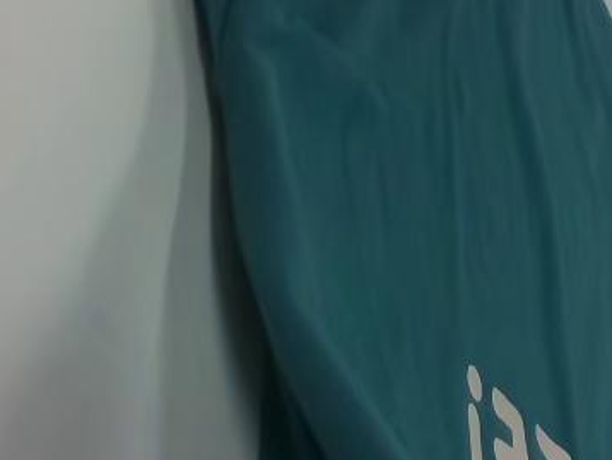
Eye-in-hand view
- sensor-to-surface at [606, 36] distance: 771 millimetres.
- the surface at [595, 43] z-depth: 736 millimetres.
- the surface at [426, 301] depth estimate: 360 millimetres.
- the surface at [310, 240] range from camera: 296 millimetres.
